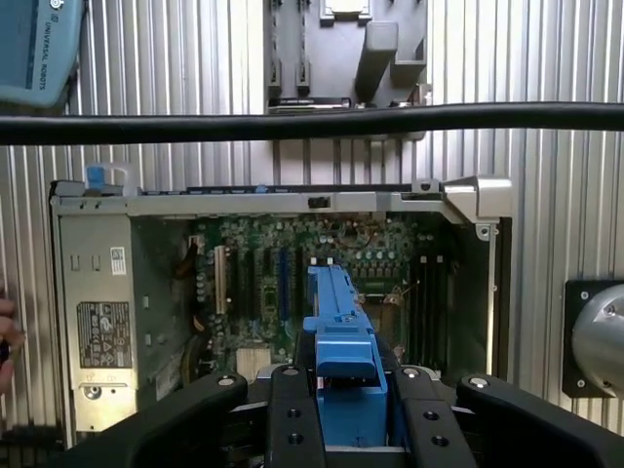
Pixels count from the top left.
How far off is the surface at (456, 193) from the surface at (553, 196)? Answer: 0.25m
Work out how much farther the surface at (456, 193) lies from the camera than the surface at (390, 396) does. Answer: 0.23m
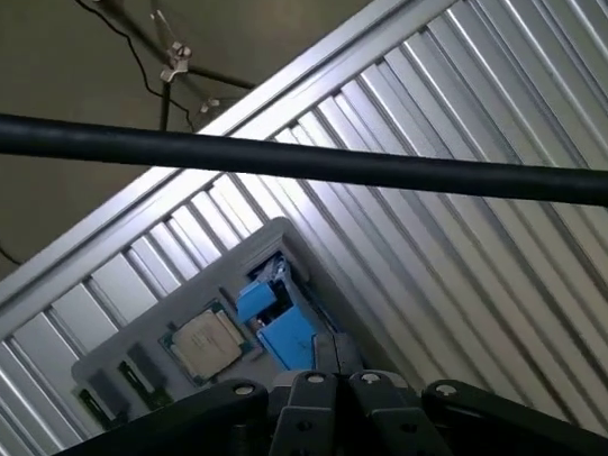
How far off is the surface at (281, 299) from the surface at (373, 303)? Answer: 0.17m
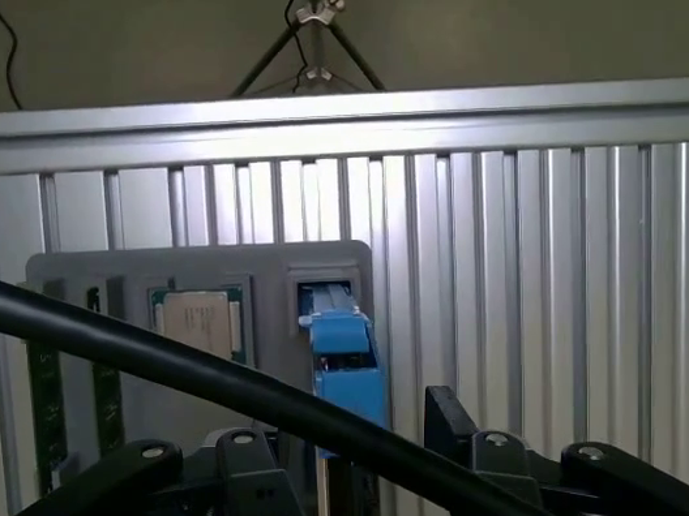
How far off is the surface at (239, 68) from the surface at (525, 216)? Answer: 0.99m
